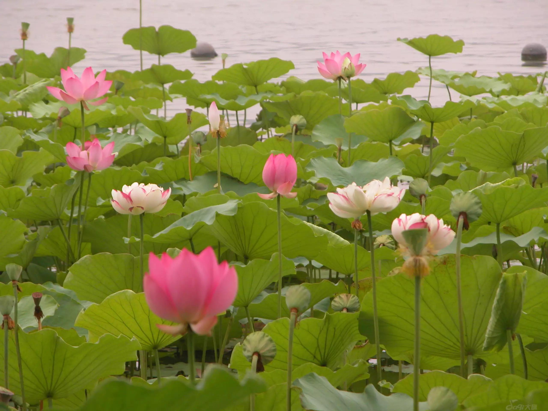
the pink lotus flower at (189, 290), width
In cm, please. No need to be exact. Say it as you would aloud.

seventeen centimetres

whats closer to the camera the pink lotus flower at (189, 290) or the green lotus leaf at (435, 308)

the pink lotus flower

At what distance from the camera does the lotus stem at (374, 292) appear? In cm, please. No need to be exact. Say it as you would aloud.

two hundred fifty-six centimetres

Tell me how wide the lotus seed pod at (466, 207) is. In cm, please. No need to be exact. Say it as you would aloud.

eight centimetres

